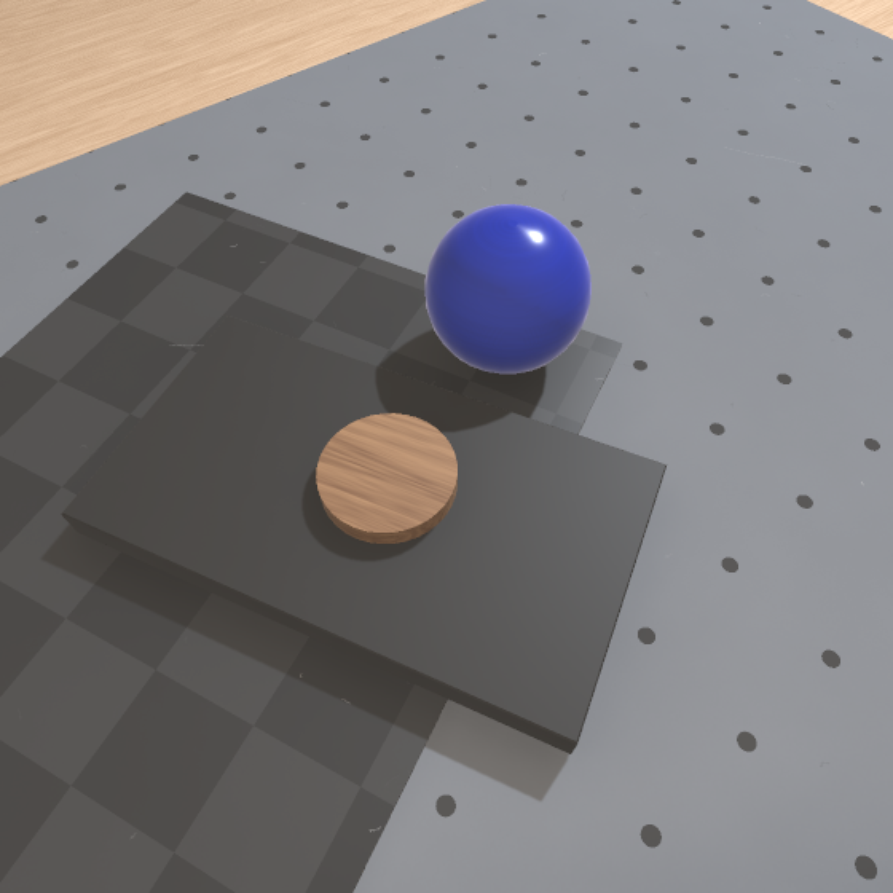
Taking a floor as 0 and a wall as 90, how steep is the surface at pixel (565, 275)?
About 49 deg
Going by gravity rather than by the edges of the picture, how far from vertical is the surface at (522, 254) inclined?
About 67 deg
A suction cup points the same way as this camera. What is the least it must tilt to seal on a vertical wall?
About 56 deg
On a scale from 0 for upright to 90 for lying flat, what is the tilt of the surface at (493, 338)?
About 11 deg
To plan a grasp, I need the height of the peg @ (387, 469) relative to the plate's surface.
About 0.7 centimeters
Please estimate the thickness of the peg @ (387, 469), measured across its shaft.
About 4.3 centimeters
